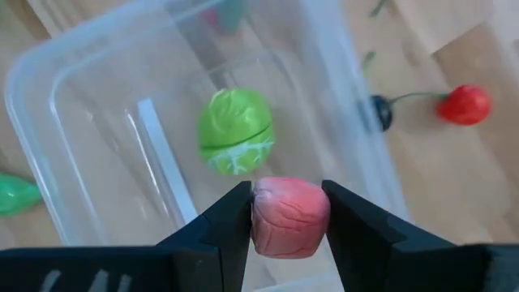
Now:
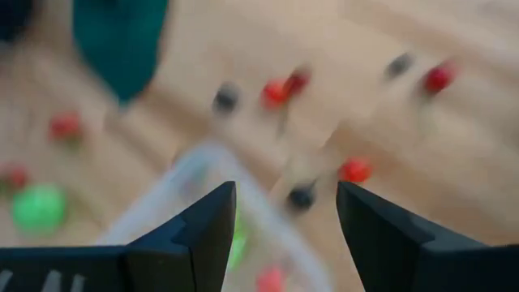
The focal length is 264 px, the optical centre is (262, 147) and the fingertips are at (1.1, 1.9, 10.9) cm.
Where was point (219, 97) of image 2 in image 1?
out of view
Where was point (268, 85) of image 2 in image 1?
out of view
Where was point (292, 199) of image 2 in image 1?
[374, 104]
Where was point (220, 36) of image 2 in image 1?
out of view
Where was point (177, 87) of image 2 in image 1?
out of view
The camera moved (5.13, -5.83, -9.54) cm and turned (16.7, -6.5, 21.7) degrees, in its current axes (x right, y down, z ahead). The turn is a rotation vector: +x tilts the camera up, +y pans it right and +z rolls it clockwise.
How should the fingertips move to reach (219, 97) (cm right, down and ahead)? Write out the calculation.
Match in image 1: out of view, so can't triangulate
Depth: about 28.5 cm
Right of the camera = (x - centre x) * depth / focal length = (219 - 262) * 28.5 / 264 = -4.6 cm
Down from the camera = (y - centre y) * depth / focal length = (97 - 147) * 28.5 / 264 = -5.4 cm
Offset = (right, down, depth) - fingertips = (-4.6, -5.4, 28.5) - (1.1, 1.9, 10.9) = (-5.7, -7.3, 17.6) cm
Between the fingers? no
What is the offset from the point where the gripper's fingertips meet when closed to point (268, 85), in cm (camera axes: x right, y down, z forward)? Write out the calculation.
Match in image 1: out of view, so can't triangulate
Depth: about 26.5 cm
Right of the camera = (x - centre x) * depth / focal length = (268 - 262) * 26.5 / 264 = 0.6 cm
Down from the camera = (y - centre y) * depth / focal length = (85 - 147) * 26.5 / 264 = -6.2 cm
Offset = (right, down, depth) - fingertips = (0.6, -6.2, 26.5) - (1.1, 1.9, 10.9) = (-0.5, -8.1, 15.6) cm
Between the fingers? no
